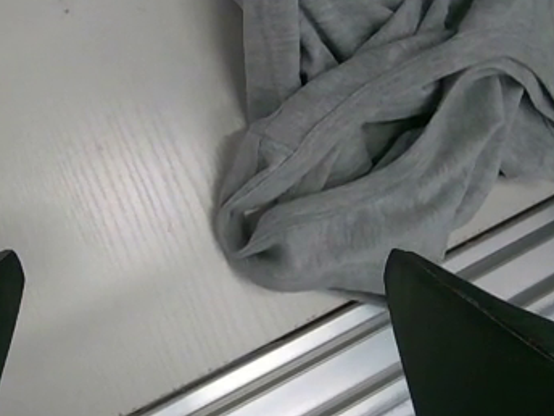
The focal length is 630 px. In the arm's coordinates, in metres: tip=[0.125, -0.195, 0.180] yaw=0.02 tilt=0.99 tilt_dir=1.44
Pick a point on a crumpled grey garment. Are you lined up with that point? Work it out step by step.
Crumpled grey garment: pixel (396, 102)
Going straight down, the gripper lands at: (124, 254)
Gap right in the image ≈ 0.127 m
Gap up in the image ≈ 0.074 m
Image right, in the arm's axes = (cos(yaw), sin(yaw)) = (cos(0.02), sin(0.02)) = (1.000, 0.020)
Image up, in the arm's axes = (-sin(yaw), cos(yaw)) = (-0.020, 1.000)
Move = gap right × image right + gap up × image up = 0.127 × (1.000, 0.020) + 0.074 × (-0.020, 1.000) = (0.126, 0.077) m
New position = tip + move = (0.125, -0.195) + (0.126, 0.077) = (0.251, -0.118) m
Distance to move = √(0.126² + 0.077²) = 0.148 m
Lined up (within 0.02 m)? 0.148 ≥ 0.02, so no
